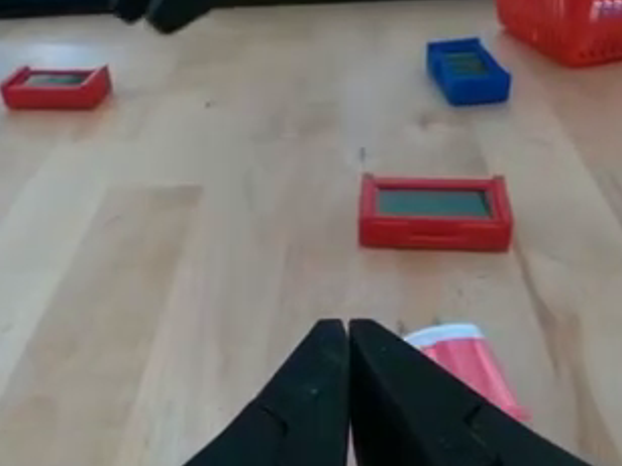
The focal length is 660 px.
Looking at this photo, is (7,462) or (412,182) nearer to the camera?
(7,462)

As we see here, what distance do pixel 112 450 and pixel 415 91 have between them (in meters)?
0.279

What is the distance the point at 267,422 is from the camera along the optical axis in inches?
2.73

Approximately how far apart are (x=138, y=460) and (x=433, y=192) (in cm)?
16.3

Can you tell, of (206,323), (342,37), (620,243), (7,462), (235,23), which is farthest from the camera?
(235,23)

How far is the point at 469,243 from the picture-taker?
0.885 ft

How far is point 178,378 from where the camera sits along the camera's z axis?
22.3 centimetres

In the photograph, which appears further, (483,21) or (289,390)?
(483,21)

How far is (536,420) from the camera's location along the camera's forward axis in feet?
0.670

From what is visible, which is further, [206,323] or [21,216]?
[21,216]

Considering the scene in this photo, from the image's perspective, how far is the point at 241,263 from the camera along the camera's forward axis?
272 mm

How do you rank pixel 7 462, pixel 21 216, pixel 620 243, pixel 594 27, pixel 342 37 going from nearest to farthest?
pixel 7 462
pixel 620 243
pixel 21 216
pixel 594 27
pixel 342 37

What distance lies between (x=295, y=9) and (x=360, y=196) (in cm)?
30.7

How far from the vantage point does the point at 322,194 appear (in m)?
0.311

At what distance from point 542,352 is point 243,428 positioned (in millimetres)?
181

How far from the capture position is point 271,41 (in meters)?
0.480

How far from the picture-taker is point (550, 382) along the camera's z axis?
0.708 ft

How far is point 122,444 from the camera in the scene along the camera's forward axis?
20.2 centimetres

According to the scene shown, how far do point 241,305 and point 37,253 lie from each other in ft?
0.333

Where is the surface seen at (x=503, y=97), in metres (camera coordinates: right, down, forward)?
(0.109, -0.077, 0.377)

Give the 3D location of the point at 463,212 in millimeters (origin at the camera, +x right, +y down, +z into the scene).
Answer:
(63, -8, 275)

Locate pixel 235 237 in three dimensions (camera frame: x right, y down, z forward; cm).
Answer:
(-3.4, 0.2, 28.7)
